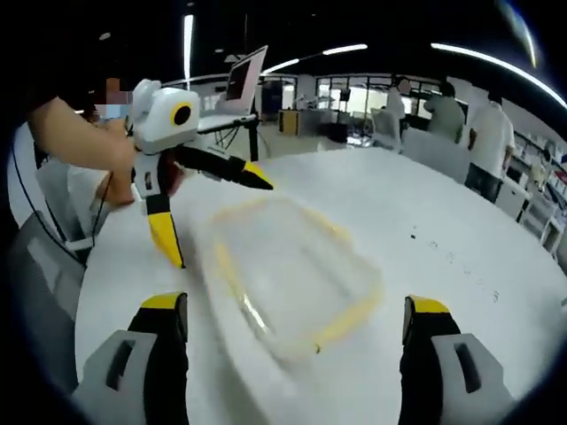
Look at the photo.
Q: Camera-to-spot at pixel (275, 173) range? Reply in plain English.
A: That's 0.51 metres.
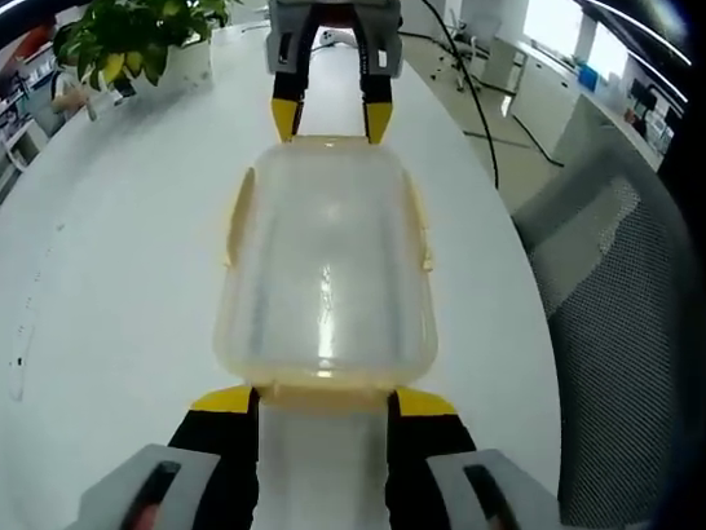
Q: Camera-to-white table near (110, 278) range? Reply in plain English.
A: That's 0.20 metres.
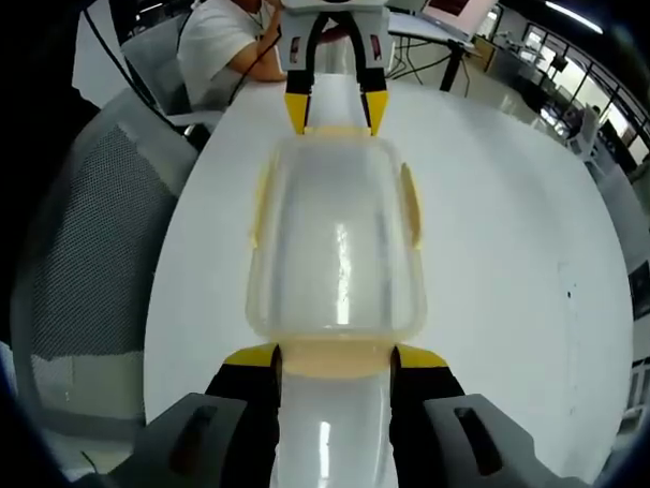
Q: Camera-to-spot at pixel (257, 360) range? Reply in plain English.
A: That's 0.08 metres.
